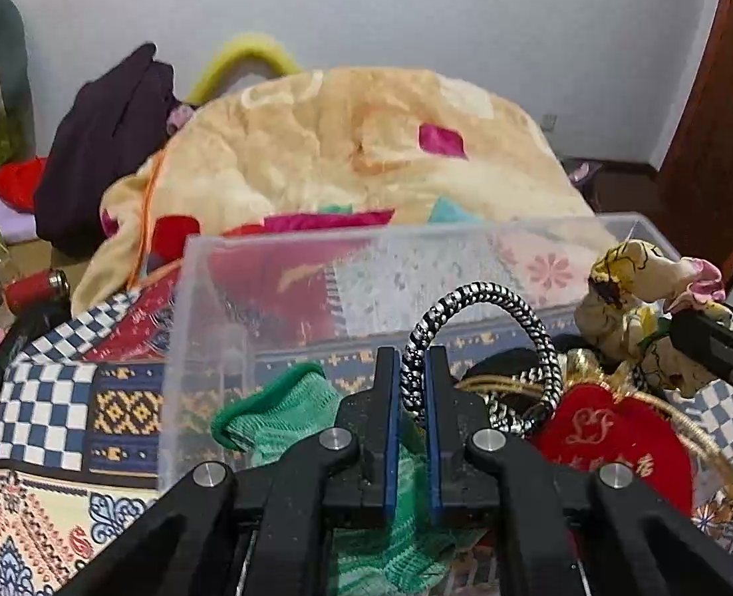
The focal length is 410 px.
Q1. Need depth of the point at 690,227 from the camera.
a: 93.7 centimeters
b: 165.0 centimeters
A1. b

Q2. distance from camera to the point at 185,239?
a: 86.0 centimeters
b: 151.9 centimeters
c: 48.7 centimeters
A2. c

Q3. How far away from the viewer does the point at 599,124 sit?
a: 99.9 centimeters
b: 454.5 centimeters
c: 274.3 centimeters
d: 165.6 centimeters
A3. d

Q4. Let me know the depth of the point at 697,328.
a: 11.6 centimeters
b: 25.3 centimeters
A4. a

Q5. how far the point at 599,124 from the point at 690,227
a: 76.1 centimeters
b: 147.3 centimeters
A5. a

